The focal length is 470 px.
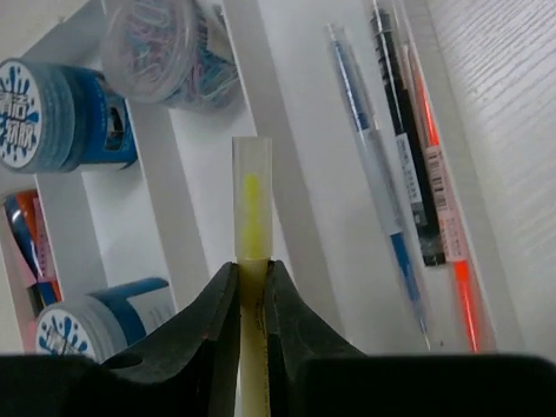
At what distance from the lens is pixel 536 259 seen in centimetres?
18.3

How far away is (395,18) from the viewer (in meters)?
0.204

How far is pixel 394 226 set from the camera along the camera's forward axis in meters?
0.211

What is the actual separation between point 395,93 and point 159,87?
0.360 feet

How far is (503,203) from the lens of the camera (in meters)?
0.188

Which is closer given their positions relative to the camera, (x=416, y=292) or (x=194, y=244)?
(x=416, y=292)

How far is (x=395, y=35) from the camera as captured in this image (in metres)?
0.204

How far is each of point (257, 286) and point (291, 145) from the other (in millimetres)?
110

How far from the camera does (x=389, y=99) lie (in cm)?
20.5

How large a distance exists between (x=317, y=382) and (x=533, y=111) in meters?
0.182

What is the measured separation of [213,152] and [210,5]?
8.2cm

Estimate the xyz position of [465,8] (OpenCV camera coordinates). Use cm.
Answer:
(7.7, -8.2, 19.0)

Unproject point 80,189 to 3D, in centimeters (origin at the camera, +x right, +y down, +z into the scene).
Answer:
(-14.4, -1.4, 33.7)

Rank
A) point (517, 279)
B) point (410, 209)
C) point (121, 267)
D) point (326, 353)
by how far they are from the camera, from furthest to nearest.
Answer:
point (121, 267) → point (410, 209) → point (517, 279) → point (326, 353)

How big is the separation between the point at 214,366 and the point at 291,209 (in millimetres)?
145

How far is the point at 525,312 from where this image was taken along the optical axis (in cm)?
18.6

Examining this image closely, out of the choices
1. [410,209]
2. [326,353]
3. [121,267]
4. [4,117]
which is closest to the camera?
[326,353]

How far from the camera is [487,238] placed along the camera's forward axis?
18.8 centimetres

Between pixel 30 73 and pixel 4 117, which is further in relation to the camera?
pixel 4 117

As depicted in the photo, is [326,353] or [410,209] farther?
[410,209]

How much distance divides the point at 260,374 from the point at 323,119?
0.130 metres

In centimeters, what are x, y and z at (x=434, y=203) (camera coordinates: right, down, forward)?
(6.7, -0.2, 20.0)

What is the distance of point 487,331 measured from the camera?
0.192 meters
